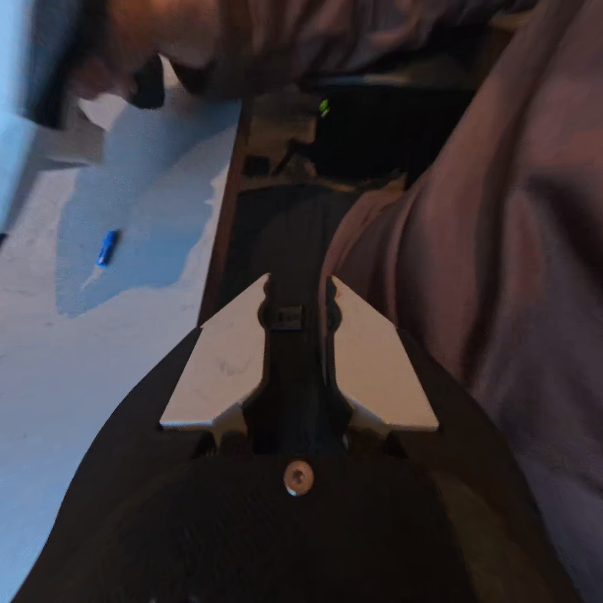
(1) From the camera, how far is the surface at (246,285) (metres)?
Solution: 0.259 metres.
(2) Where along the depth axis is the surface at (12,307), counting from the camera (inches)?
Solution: 6.0 inches.
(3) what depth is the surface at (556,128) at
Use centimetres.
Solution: 9.6 centimetres.
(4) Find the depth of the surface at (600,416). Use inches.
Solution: 3.1 inches.
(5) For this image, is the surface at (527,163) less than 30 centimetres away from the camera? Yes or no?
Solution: Yes.
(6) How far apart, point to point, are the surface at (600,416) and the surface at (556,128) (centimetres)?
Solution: 10.3 centimetres.
